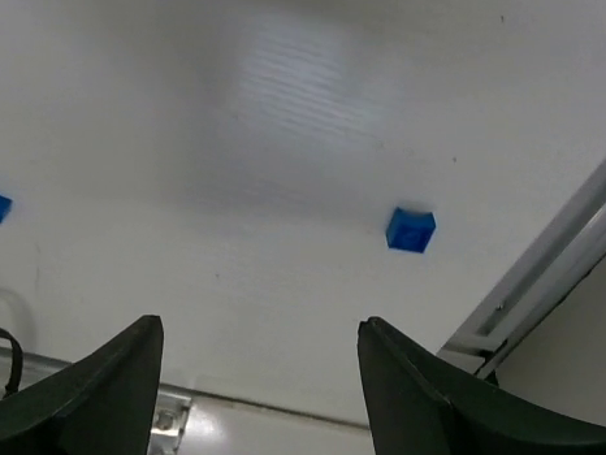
Q1. depth of pixel (432, 57)
A rough figure will do. Tell me briefly.
A1. 7 inches, roughly.

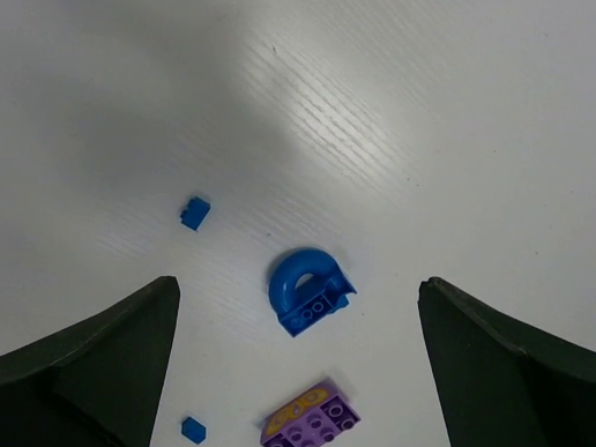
Q2. depth of pixel (28, 62)
A rough figure will do. Tell me briefly.
A2. 9 inches, roughly.

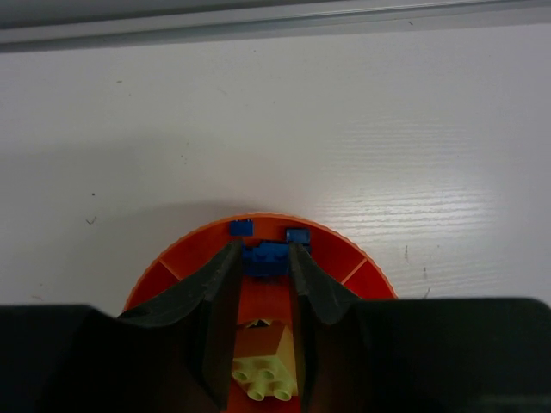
Q3. depth of pixel (176, 125)
A rough figure will do. Tell me briefly.
A3. 10 inches, roughly.

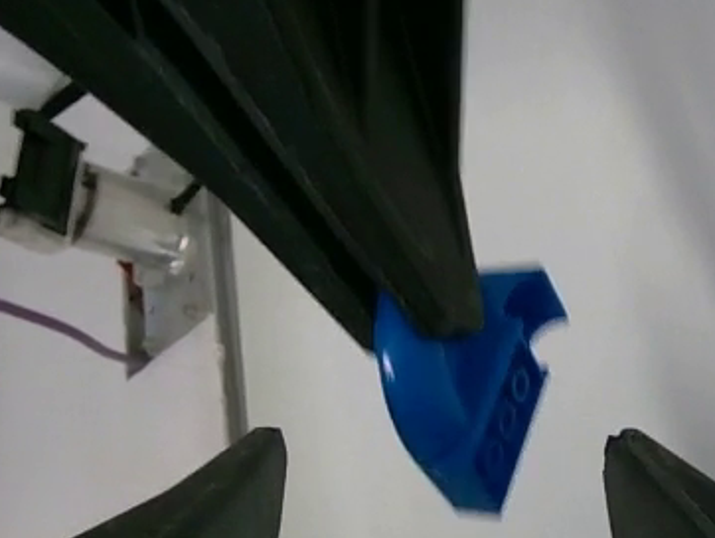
Q4. depth of pixel (176, 131)
A rough figure will do. Tell me briefly.
A4. 5 inches, roughly.

